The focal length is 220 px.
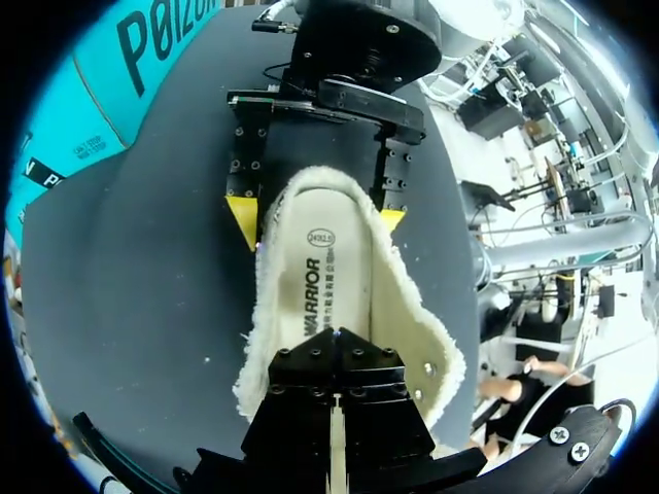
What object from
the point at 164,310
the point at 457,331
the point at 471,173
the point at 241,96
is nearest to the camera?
the point at 241,96

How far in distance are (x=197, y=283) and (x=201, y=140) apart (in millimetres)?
122

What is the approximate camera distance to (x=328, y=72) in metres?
0.100

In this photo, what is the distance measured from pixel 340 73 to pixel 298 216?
9.8 cm

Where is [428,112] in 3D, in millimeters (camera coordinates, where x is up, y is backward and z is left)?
(214, -259, -143)

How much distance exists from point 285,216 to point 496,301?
3.970 feet

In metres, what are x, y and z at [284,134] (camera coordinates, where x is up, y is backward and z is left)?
(0.107, -0.172, 0.045)

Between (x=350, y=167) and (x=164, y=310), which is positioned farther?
(x=350, y=167)

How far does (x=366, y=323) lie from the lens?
0.146m

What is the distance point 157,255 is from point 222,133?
11.7 cm

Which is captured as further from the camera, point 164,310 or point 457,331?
point 457,331

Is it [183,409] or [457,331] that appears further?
[457,331]

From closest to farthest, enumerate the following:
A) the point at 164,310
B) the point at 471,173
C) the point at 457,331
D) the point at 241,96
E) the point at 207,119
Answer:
the point at 241,96 < the point at 164,310 < the point at 207,119 < the point at 457,331 < the point at 471,173

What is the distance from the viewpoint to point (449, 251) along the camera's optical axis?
0.223 metres

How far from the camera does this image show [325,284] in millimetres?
140

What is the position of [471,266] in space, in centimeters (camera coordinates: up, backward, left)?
(-1.6, -23.7, -17.2)

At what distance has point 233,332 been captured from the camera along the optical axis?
139 millimetres

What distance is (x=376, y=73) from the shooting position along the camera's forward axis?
0.325ft

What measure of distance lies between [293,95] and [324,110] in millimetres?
23

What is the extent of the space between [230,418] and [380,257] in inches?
6.88

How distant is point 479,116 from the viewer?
1.331 metres

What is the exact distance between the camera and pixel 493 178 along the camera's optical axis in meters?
1.681

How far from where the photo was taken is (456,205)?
0.241 m
